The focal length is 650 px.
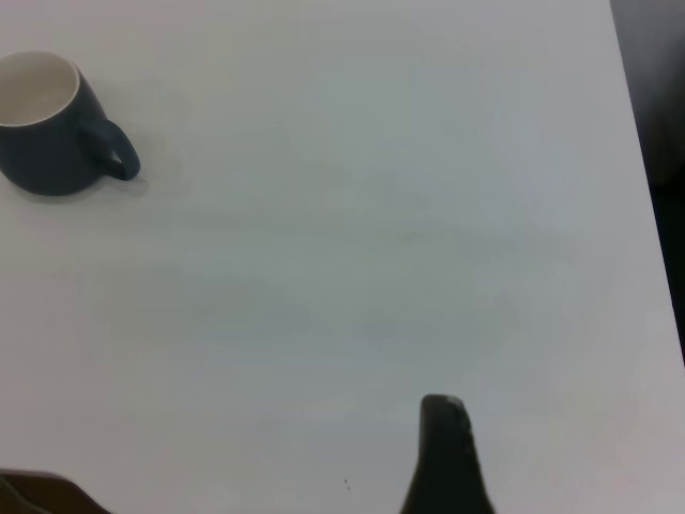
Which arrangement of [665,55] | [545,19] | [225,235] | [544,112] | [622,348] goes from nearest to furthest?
[622,348] → [225,235] → [544,112] → [545,19] → [665,55]

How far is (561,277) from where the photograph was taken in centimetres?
52.8

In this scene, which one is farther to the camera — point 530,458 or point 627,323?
point 627,323

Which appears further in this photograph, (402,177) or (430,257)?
(402,177)

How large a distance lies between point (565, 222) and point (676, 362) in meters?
0.139

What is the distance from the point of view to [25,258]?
0.530m

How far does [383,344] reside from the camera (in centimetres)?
49.9

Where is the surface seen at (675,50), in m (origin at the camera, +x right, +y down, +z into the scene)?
(0.455, -0.285, 0.881)

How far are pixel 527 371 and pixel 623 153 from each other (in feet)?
0.769

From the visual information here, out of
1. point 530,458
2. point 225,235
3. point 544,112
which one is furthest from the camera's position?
point 544,112

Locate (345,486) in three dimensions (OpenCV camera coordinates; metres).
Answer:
(0.006, 0.154, 0.448)

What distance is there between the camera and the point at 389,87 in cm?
62.4

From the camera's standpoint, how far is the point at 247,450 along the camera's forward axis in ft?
1.507

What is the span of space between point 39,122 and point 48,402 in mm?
204

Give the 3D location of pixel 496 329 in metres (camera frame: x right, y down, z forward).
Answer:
(0.124, 0.052, 0.506)

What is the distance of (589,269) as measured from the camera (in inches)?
20.96

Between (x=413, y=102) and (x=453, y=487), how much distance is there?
0.557m

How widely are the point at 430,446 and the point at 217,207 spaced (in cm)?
47.3

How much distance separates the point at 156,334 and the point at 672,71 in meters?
0.797

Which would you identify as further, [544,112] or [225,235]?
[544,112]

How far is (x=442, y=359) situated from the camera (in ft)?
1.620

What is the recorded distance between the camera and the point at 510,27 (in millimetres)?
664

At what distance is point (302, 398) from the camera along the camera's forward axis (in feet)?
1.567
